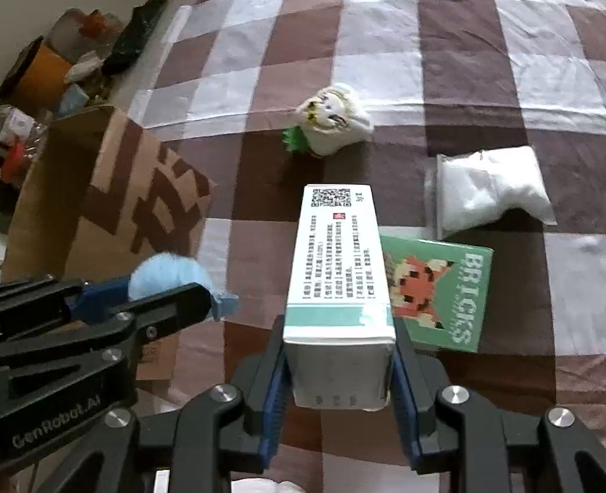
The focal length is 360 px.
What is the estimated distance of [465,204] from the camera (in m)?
0.250

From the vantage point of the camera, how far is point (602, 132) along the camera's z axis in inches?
9.50

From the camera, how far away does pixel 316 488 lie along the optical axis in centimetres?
27.1

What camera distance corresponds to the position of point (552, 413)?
6.0 cm

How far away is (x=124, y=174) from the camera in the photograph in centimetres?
26.1

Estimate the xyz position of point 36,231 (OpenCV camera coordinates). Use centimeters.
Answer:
(-29.3, -1.2, 31.0)

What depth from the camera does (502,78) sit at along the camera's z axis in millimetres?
294

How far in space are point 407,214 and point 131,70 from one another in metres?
0.569

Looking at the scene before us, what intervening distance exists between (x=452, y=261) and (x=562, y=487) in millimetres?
211

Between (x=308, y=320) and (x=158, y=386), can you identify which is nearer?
(x=308, y=320)

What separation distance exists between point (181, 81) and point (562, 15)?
53.3 cm

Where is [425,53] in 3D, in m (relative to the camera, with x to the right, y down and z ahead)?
(0.131, -0.212, 0.333)

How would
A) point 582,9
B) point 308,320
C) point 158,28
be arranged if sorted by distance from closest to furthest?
point 308,320 < point 582,9 < point 158,28

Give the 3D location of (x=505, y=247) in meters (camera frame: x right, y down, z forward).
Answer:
(0.167, 0.003, 0.262)

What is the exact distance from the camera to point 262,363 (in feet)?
0.302

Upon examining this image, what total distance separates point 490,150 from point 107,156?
30.7 cm

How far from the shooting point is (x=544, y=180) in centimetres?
25.9

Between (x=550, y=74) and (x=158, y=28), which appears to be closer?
(x=550, y=74)

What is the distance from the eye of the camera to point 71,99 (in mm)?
553

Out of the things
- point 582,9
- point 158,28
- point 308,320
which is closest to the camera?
point 308,320

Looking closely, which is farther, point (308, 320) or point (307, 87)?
point (307, 87)

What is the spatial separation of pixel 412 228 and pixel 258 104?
9.28 inches

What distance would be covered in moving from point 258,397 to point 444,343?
186 millimetres
